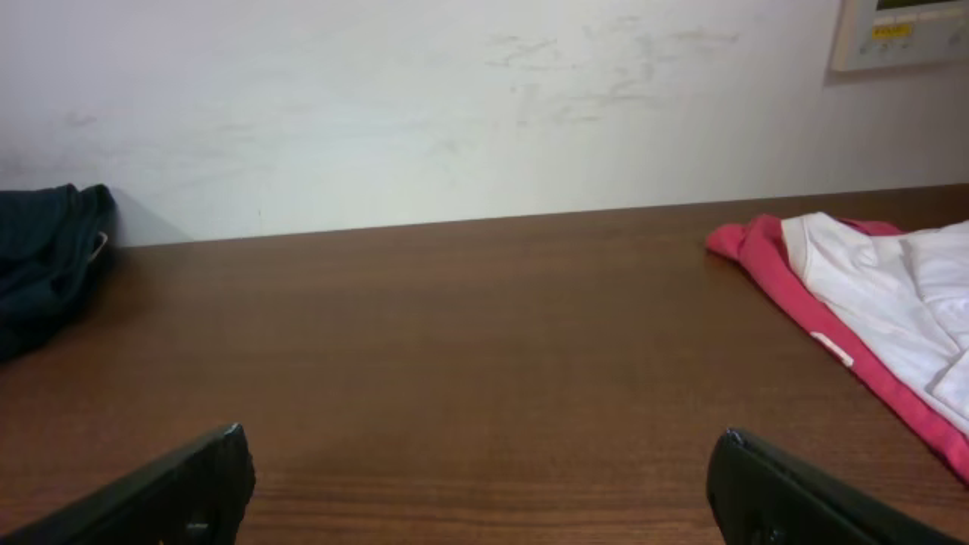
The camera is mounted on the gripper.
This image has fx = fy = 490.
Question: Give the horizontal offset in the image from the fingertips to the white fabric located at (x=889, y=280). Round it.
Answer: 12 inches to the right

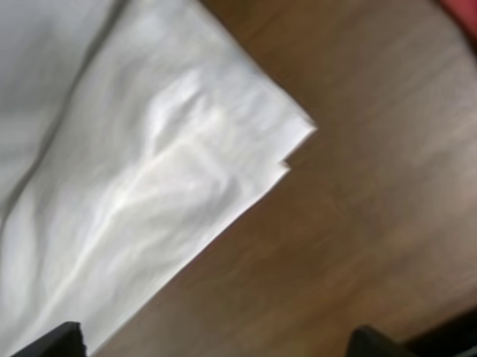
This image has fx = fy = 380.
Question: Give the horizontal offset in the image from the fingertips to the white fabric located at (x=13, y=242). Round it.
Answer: 6 inches to the left

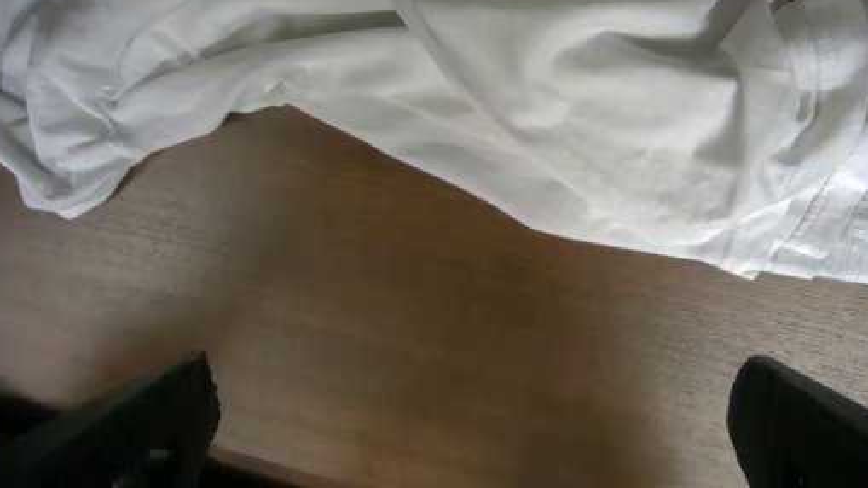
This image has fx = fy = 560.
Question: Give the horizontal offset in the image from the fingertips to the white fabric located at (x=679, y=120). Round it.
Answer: 4 inches to the right

